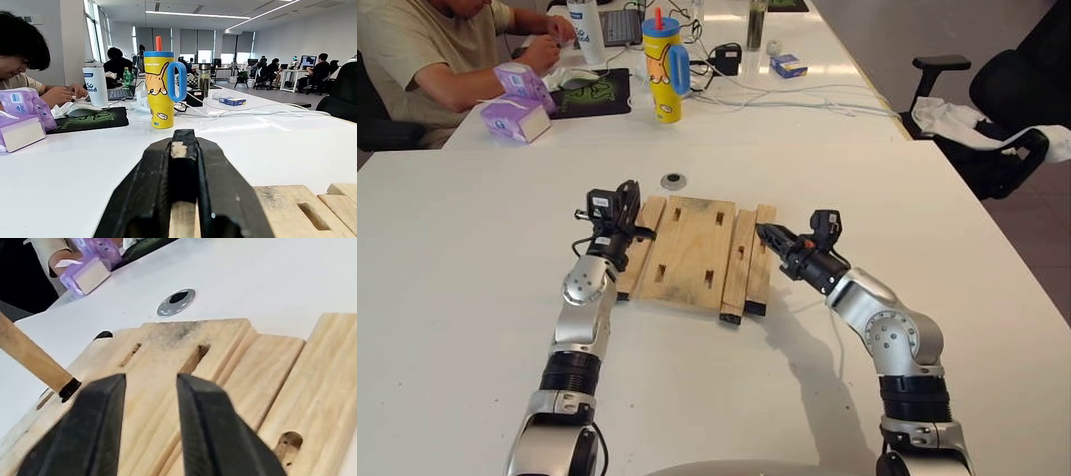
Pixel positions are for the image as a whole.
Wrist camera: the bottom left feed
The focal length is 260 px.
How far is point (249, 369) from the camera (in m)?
0.18
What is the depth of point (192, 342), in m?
0.22
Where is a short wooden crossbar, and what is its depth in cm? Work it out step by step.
Location: (28, 351)
Edges: (24, 366), (40, 347)
Size in the image = √((40 − 24)² + (366 − 347)²) = 25 px
Real size ≈ 2.4 cm
Distance = focal length × real size / size in the image = 260 × 2.4 / 25 = 25.0 cm
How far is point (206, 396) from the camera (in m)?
0.07
